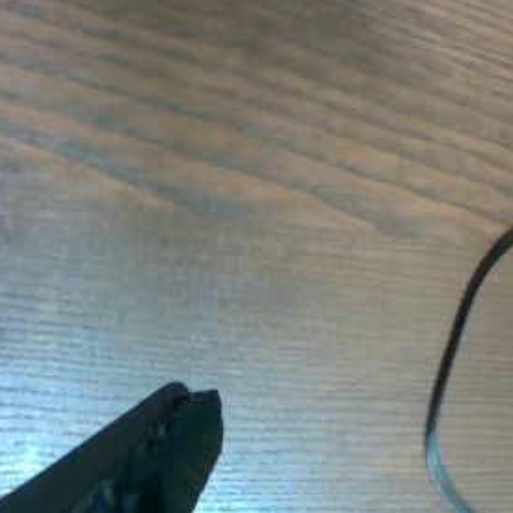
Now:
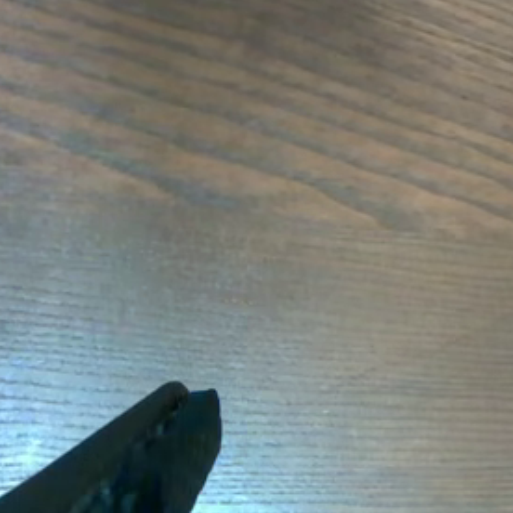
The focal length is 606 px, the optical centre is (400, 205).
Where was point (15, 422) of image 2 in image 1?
[13, 430]
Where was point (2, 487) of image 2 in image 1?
[0, 494]
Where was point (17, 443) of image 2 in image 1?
[15, 451]
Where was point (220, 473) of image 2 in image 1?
[218, 479]
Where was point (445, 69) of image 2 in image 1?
[442, 76]
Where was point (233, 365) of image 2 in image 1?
[231, 372]
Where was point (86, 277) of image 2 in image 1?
[84, 285]
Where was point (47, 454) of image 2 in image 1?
[45, 462]
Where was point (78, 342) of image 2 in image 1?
[77, 350]
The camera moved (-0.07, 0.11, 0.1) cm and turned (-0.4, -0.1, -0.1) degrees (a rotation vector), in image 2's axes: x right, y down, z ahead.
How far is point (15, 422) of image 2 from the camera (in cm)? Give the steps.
Match in image 1: (13, 430)
Lens distortion: small
With the camera's turn undone = (13, 430) rotated by (0.4, 0.1, 0.1) degrees = (15, 424)
Shift in y = 424 - 422 = 2 px, too small to triangulate
Depth by eye ~ 21.9 cm
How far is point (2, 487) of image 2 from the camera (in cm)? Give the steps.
Match in image 1: (0, 494)
Lens distortion: too large to triangulate
Depth by eye ~ 21.7 cm
